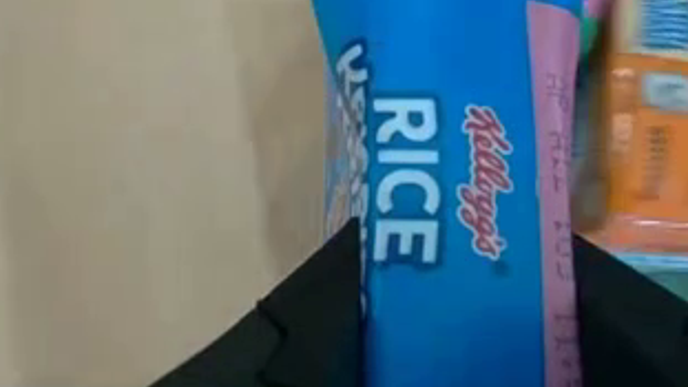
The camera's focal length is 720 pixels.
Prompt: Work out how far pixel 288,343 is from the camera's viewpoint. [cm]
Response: Estimated at 6.9 centimetres.

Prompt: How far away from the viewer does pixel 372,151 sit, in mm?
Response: About 87 millimetres from the camera.

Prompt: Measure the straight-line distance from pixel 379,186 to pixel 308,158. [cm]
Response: The distance is about 20.1 centimetres.

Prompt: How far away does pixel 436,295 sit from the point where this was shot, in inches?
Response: Somewhere near 3.2 inches.

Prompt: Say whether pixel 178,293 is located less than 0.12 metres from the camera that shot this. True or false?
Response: False.

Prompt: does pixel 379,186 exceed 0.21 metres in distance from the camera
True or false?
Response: False.

